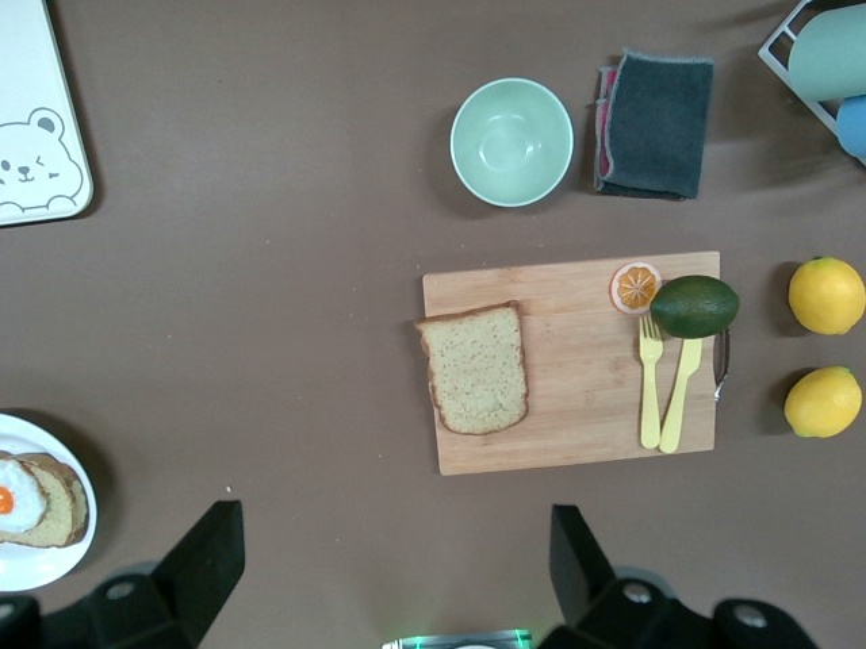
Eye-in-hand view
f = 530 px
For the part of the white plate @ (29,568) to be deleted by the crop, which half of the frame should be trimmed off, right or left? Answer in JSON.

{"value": "left"}

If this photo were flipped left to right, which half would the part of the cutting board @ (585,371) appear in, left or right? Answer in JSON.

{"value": "left"}

